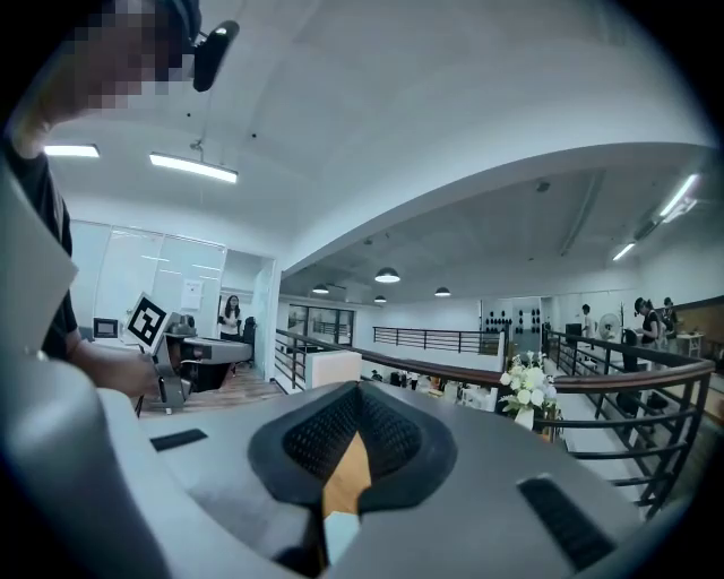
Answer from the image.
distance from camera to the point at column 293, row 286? The point at column 293, row 286 sits about 192.2 in away.
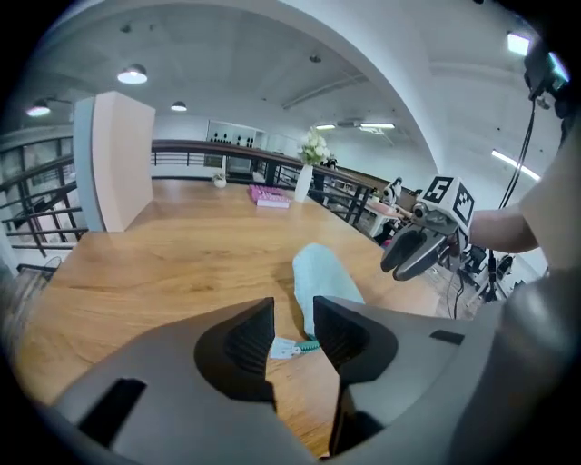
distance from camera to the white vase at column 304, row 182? The white vase at column 304, row 182 sits about 28.7 in away.
